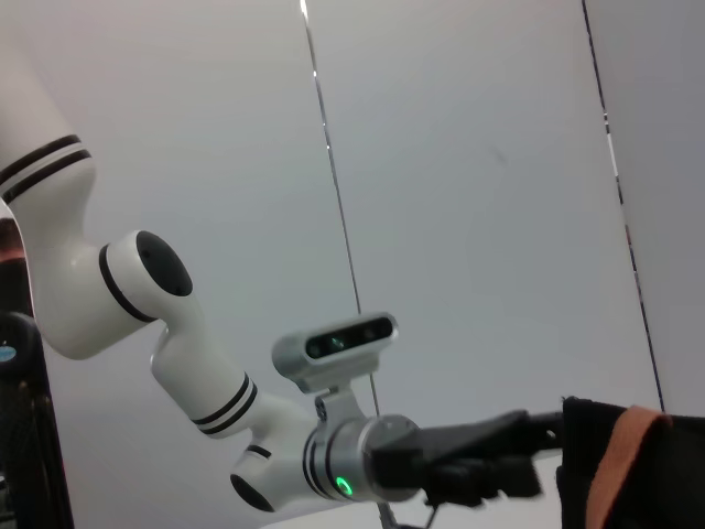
The depth of the spot at 516,54 is 88.6 centimeters.
The spot at 523,402 and the spot at 459,169 are 32.1 centimeters apart.
The spot at 441,94 lies at roughly 87.1 centimeters from the camera.
